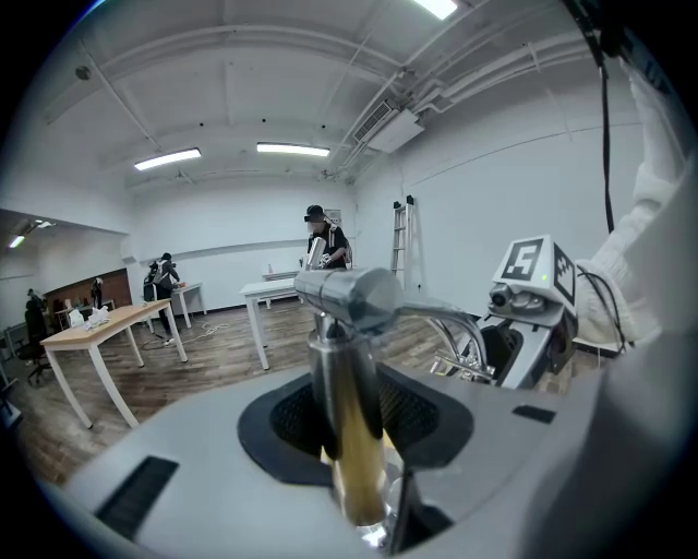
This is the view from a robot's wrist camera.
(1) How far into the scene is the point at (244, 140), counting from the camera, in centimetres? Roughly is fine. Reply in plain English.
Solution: The point at (244, 140) lies at roughly 222 centimetres from the camera.
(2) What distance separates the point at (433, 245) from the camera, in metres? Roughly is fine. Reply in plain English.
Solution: The range from the camera to the point at (433, 245) is 2.46 metres.
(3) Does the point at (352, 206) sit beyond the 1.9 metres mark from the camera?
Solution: yep
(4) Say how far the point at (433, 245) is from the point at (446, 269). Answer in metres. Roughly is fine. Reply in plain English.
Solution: From the point at (433, 245) to the point at (446, 269) it is 0.44 metres.
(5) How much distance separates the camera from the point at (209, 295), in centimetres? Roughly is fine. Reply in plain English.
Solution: The point at (209, 295) appears at a camera distance of 318 centimetres.
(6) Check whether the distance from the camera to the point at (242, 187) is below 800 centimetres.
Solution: yep
